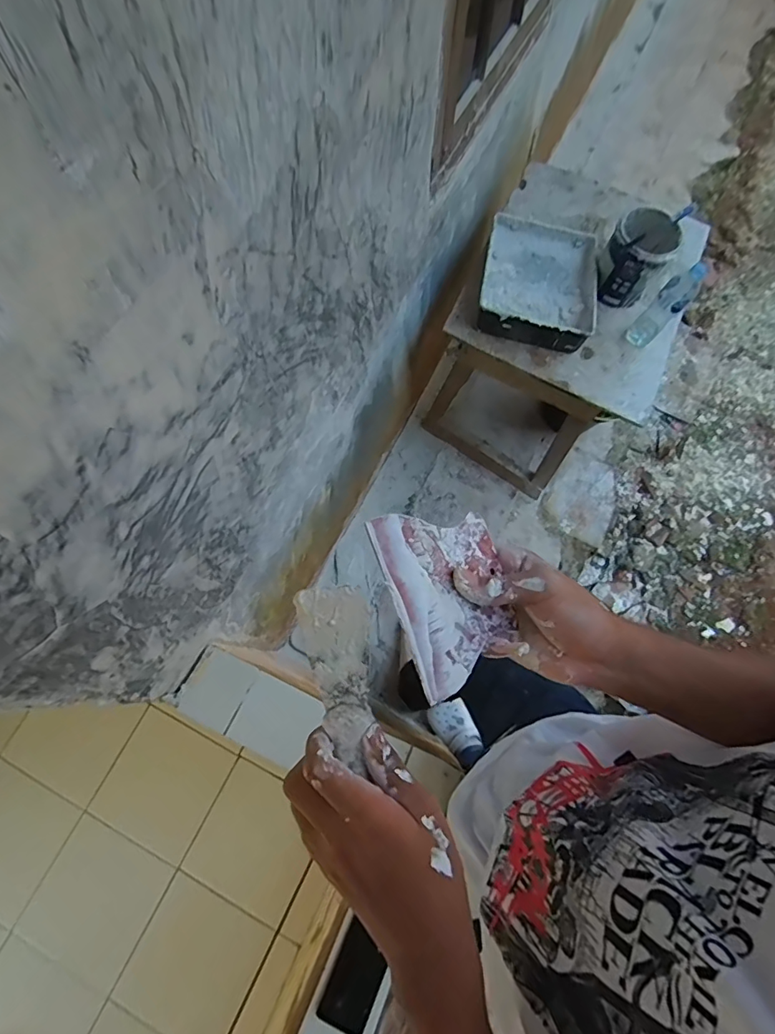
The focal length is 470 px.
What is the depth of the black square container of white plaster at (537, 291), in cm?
119.8
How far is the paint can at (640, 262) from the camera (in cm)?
114.1
